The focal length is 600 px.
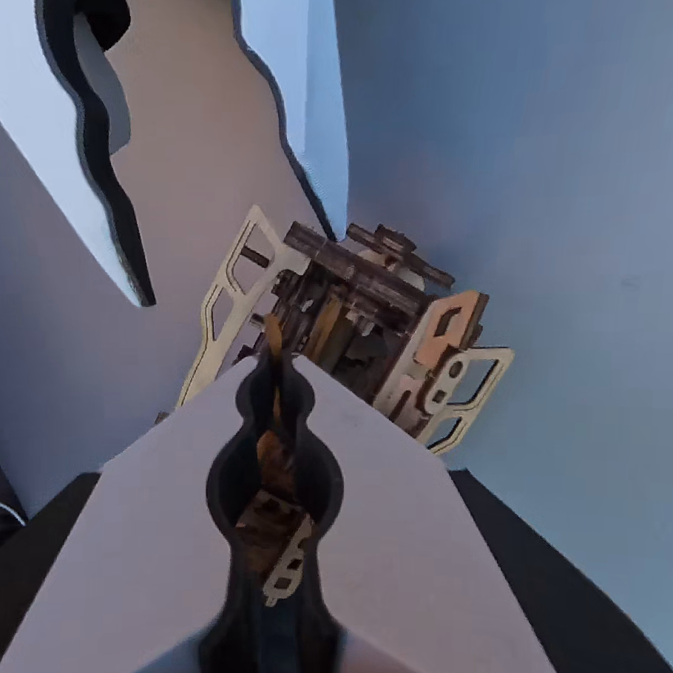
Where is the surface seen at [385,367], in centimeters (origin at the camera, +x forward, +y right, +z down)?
(14.3, 1.1, 0.8)

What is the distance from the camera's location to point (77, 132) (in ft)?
0.470

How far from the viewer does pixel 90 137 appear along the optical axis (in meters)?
0.148

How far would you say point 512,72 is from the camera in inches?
7.38

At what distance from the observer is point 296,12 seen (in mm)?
138

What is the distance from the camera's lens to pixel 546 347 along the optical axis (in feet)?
0.596

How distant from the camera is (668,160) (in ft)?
0.550

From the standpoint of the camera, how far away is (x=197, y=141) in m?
0.249

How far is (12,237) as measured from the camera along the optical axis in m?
0.319

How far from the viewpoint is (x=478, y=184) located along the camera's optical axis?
192 mm
